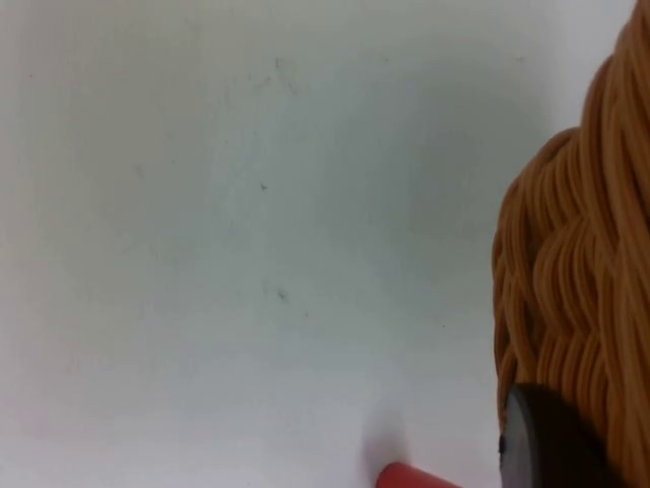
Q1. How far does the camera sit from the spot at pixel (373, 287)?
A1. 37.1 centimeters.

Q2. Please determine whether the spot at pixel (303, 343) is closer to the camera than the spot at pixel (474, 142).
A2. Yes.

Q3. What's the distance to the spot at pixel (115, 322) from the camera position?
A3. 29.6 centimeters.

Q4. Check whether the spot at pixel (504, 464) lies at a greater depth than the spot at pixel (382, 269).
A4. No.

